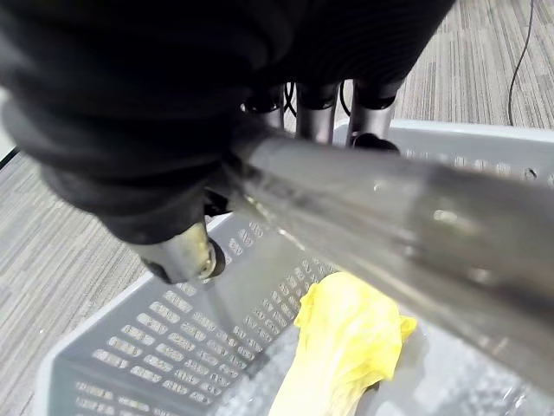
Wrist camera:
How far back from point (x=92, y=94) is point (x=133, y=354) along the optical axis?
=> 6.8 in
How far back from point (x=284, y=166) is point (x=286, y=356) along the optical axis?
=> 8.8 in
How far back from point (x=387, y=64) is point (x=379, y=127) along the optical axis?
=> 1.6 in
